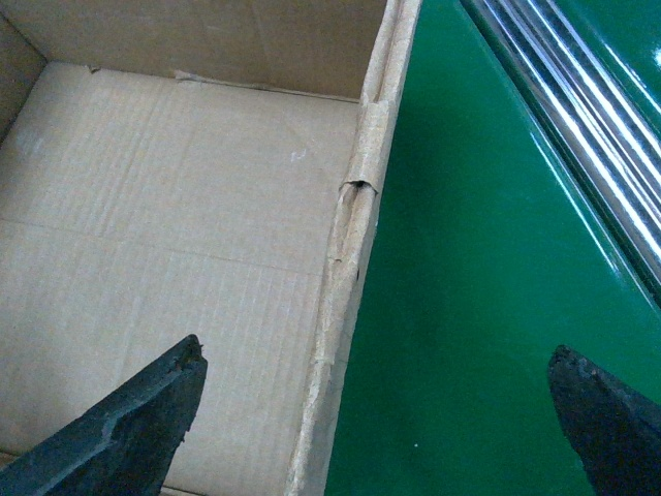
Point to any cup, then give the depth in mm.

Not in this picture

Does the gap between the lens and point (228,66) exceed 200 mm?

Yes

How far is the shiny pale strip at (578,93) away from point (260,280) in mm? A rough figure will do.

311

